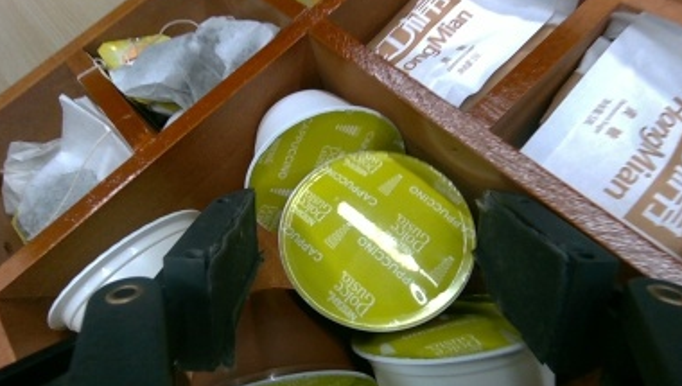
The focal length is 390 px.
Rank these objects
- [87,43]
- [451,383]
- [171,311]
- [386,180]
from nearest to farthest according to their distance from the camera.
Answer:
[171,311] → [451,383] → [386,180] → [87,43]

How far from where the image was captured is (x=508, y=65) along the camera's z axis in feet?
0.40

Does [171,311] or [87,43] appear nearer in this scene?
[171,311]

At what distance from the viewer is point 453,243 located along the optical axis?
0.09 metres

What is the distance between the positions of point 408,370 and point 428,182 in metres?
0.05

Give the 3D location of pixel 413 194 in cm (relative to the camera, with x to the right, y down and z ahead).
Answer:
(2.0, 0.0, 10.8)

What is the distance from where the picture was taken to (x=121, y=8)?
0.475ft

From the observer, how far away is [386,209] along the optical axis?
106 mm

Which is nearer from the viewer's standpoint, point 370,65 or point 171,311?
point 171,311

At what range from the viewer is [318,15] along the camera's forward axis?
123 mm

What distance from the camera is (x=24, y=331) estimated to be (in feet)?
0.34

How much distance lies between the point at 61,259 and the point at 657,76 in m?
0.18

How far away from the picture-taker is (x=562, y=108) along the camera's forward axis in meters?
0.11

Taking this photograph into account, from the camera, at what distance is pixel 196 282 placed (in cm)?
6.4

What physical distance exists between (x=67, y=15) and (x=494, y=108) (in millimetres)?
253

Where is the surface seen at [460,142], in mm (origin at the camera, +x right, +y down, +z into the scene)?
(31, -13, 101)

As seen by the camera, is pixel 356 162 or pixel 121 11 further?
pixel 121 11

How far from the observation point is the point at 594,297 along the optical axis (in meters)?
0.06

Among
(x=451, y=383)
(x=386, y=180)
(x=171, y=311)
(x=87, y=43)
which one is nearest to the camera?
(x=171, y=311)

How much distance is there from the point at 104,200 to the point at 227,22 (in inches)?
2.94

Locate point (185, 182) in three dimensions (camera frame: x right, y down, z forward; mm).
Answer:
(-50, -3, 124)

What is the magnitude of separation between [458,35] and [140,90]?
10.6cm

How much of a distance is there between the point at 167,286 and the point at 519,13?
130 mm
